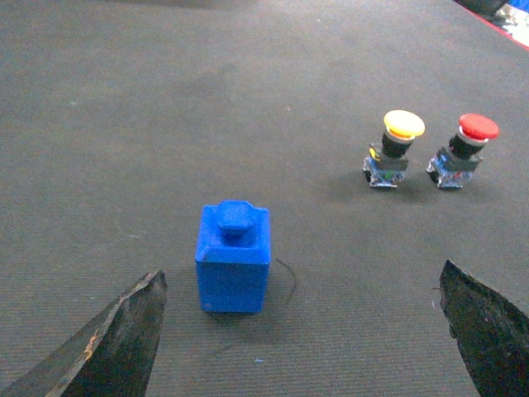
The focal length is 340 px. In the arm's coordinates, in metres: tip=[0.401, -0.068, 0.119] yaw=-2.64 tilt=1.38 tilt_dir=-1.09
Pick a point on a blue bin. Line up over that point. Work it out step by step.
Blue bin: at (234, 255)
Where the gripper would land: below the picture
Offset right in the picture ≈ -0.022 m
Offset up in the picture ≈ 0.069 m
Picture right, in the arm's axes = (cos(yaw), sin(yaw)) = (cos(-2.64), sin(-2.64)) = (-0.877, -0.481)
Picture up, in the arm's axes = (-sin(yaw), cos(yaw)) = (0.481, -0.877)
Move = offset right × picture right + offset up × picture up = -0.022 × (-0.877, -0.481) + 0.069 × (0.481, -0.877) = (0.052, -0.050) m
New position = tip + move = (0.401, -0.068) + (0.052, -0.050) = (0.453, -0.118) m
Length of the move = √(0.052² + (-0.050)²) = 0.072 m
Lined up before moving (within 0.02 m)? 0.072 ≥ 0.02, so no
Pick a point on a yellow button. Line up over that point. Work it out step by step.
Yellow button: at (405, 124)
Where the gripper would land: below the picture
Offset right in the picture ≈ 0.127 m
Offset up in the picture ≈ 0.227 m
Picture right, in the arm's axes = (cos(yaw), sin(yaw)) = (cos(-2.64), sin(-2.64)) = (-0.877, -0.481)
Picture up, in the arm's axes = (-sin(yaw), cos(yaw)) = (0.481, -0.877)
Move = offset right × picture right + offset up × picture up = 0.127 × (-0.877, -0.481) + 0.227 × (0.481, -0.877) = (-0.002, -0.260) m
New position = tip + move = (0.401, -0.068) + (-0.002, -0.260) = (0.399, -0.328) m
Length of the move = √((-0.002)² + (-0.260)²) = 0.260 m
Lined up before moving (within 0.02 m)? 0.260 ≥ 0.02, so no
